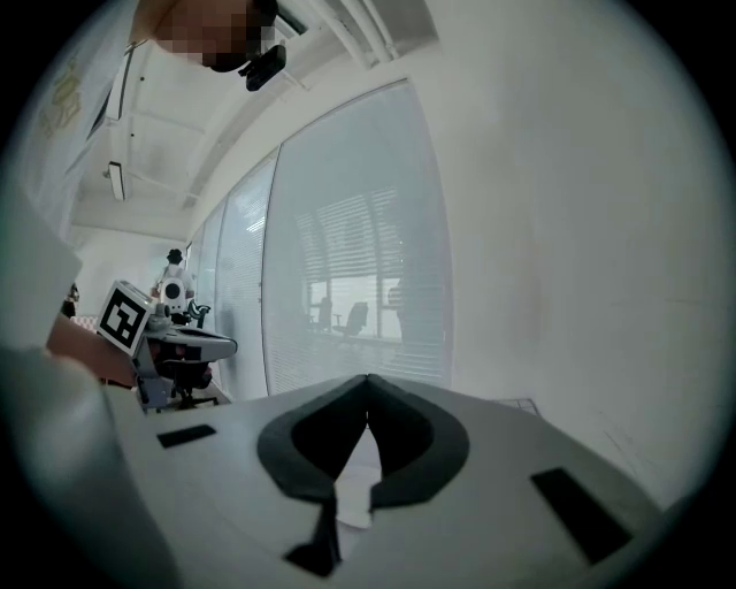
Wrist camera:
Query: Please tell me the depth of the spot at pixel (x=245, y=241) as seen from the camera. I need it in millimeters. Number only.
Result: 1190
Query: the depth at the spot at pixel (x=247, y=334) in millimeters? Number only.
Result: 1128
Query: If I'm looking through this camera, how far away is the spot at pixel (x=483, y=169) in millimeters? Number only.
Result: 473
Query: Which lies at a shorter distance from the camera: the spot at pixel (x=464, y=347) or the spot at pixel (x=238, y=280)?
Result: spot at pixel (x=464, y=347)
